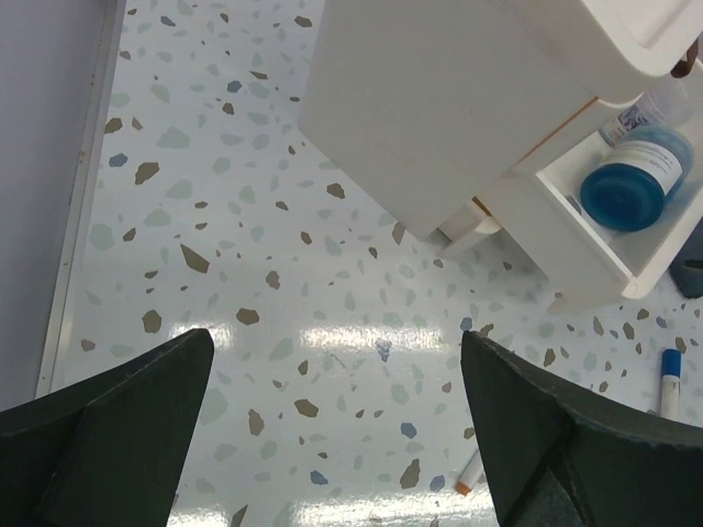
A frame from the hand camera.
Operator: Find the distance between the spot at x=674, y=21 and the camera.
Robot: About 22.8 centimeters.
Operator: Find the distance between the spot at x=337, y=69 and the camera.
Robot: About 32.7 centimeters.
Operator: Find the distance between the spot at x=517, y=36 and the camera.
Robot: About 21.6 centimeters.
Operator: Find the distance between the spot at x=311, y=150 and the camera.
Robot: About 42.5 centimeters.
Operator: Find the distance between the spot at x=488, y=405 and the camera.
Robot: About 11.8 centimeters.
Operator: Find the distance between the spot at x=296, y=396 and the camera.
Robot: About 35.9 centimeters.
